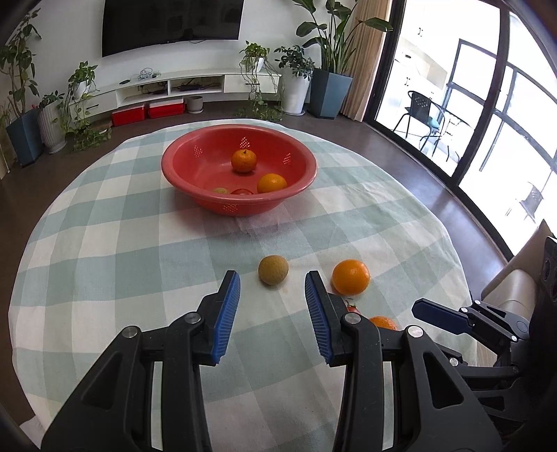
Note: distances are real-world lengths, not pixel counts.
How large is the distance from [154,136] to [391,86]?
2884 mm

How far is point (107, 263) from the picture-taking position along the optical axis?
17.8 cm

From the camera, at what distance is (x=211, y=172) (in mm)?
313

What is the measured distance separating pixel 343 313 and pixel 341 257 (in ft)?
0.52

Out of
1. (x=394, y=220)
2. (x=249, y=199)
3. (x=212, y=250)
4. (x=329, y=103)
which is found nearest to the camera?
(x=249, y=199)

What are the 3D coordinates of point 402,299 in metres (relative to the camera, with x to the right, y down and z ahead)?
(0.149, 0.088, 0.201)

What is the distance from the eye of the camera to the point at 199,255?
211 mm

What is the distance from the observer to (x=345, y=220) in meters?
0.28

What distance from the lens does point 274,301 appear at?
0.621 feet

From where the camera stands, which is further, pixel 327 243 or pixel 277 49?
pixel 277 49

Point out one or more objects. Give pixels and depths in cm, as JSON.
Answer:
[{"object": "brown round fruit", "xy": [273, 269], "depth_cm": 18.9}, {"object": "red bowl", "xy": [195, 187], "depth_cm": 19.9}, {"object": "low TV shelf", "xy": [181, 86], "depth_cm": 162.0}]

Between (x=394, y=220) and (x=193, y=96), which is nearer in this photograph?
(x=394, y=220)

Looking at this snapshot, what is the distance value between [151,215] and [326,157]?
0.33m

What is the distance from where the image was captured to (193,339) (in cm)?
6.8

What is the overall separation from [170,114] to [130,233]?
1984 mm

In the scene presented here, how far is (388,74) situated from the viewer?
6.081 ft

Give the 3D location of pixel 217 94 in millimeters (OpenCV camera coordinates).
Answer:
(-561, -1338, 1897)

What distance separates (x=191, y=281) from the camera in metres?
0.19
